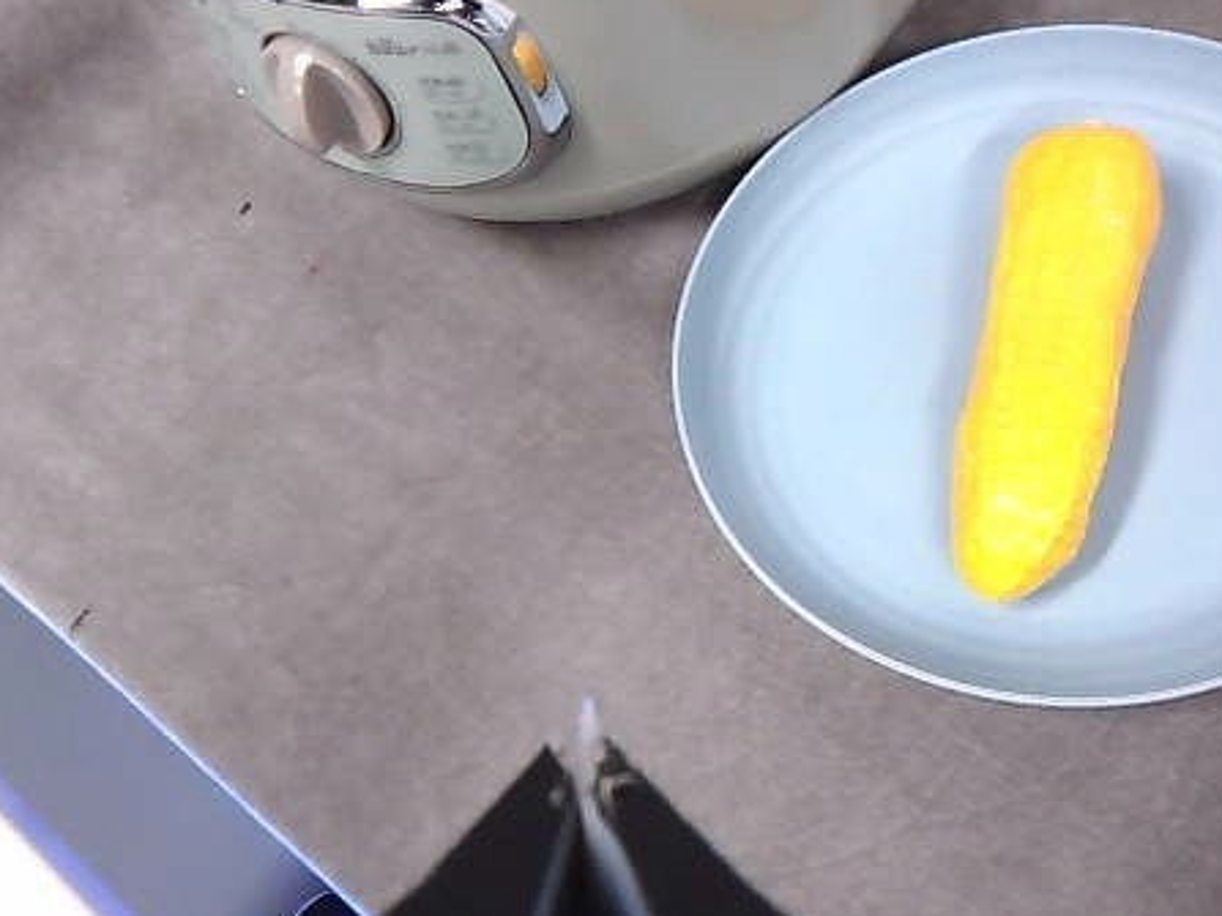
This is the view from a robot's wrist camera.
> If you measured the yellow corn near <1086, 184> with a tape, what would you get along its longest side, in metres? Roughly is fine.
close to 0.13 metres
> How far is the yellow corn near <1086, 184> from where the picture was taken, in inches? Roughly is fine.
It's 13 inches away.
